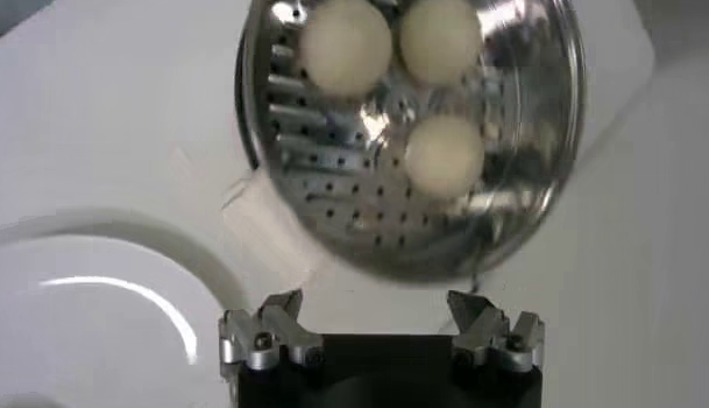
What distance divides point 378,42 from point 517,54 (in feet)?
0.580

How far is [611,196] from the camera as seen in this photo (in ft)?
1.828

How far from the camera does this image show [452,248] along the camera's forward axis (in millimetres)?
346

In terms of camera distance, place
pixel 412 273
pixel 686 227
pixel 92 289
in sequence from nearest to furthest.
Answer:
pixel 412 273
pixel 92 289
pixel 686 227

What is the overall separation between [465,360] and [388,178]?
0.230 metres

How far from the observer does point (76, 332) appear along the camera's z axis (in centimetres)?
40.3

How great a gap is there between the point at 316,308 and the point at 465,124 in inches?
11.76

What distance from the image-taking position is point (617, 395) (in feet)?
1.753

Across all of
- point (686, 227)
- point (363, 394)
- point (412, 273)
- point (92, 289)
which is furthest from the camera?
point (686, 227)

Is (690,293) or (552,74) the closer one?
(552,74)

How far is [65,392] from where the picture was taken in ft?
1.328

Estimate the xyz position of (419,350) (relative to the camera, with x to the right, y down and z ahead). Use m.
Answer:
(0.026, 0.059, 0.153)

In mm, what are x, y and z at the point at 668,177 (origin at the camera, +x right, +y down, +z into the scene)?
(442, -37, 527)

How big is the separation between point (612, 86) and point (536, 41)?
1.329ft

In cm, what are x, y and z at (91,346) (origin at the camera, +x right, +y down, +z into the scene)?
(-28.4, 15.4, 40.9)

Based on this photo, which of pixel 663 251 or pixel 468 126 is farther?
pixel 663 251

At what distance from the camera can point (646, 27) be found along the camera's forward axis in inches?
26.68

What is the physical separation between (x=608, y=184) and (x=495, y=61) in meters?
0.327

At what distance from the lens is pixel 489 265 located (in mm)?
318

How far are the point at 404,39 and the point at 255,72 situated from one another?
0.506ft

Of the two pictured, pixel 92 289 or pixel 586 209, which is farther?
pixel 586 209

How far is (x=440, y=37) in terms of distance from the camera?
12.49 inches

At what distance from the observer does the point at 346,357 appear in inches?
5.90
